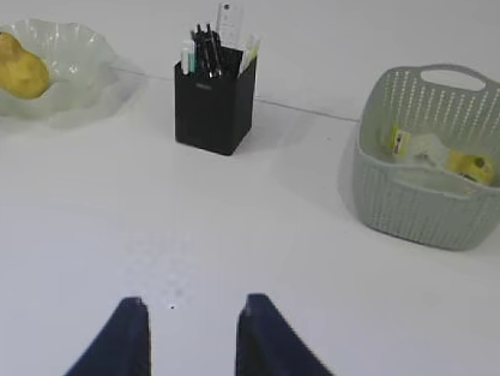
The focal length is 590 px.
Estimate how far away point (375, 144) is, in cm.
67.4
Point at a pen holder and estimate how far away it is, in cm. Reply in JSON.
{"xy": [214, 107], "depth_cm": 66.2}
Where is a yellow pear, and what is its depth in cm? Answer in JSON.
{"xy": [19, 73], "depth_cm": 75.1}
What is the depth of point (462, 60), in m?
0.872
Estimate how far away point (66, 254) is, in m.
0.572
